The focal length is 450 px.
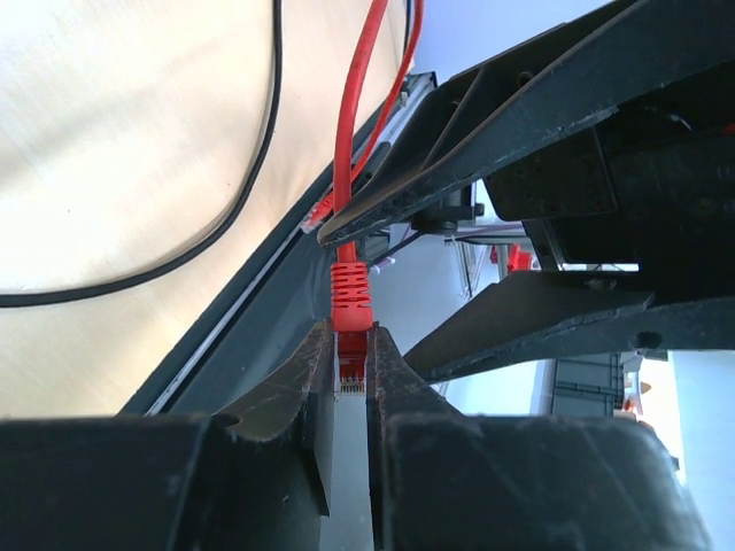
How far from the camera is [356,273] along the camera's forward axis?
0.145m

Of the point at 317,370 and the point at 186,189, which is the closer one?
the point at 317,370

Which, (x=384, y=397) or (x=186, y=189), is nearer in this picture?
(x=384, y=397)

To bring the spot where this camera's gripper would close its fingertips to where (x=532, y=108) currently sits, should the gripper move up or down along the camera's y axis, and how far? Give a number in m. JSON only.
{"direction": "up", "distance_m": 0.060}

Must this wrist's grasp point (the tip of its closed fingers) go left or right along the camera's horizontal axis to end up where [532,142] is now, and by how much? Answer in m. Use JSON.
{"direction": "right", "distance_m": 0.048}

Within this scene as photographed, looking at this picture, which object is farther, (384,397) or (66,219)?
(66,219)

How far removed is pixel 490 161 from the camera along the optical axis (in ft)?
0.392

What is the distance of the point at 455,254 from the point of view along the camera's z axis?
99.4 centimetres

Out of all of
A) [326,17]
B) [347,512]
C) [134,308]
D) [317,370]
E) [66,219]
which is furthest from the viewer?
[347,512]

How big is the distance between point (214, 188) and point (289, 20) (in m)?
0.194

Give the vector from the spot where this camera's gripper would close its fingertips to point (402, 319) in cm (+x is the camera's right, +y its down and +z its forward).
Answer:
(5.7, 4.4, 57.2)

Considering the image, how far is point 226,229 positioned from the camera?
1.149 ft

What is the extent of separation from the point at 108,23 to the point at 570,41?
0.265 meters

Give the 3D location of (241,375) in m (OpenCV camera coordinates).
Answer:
(-0.110, 0.080, 0.384)

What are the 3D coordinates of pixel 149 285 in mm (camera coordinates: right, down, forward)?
(-148, 2, 299)

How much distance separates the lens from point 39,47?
23.1cm

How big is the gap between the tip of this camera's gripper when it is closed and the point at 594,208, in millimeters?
93

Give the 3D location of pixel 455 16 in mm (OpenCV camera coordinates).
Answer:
(127, -399, 669)

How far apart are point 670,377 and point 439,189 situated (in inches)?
112.37

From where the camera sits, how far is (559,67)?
0.108 m

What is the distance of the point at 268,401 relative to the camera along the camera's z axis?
8.3 cm

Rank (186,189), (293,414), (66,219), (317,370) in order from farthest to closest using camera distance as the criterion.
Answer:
(186,189)
(66,219)
(317,370)
(293,414)

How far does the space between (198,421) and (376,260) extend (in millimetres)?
576

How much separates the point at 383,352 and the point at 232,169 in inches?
11.64

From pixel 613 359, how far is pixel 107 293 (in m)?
2.459

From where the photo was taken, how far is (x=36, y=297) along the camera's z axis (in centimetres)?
23.3

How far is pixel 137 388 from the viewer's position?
0.295 metres
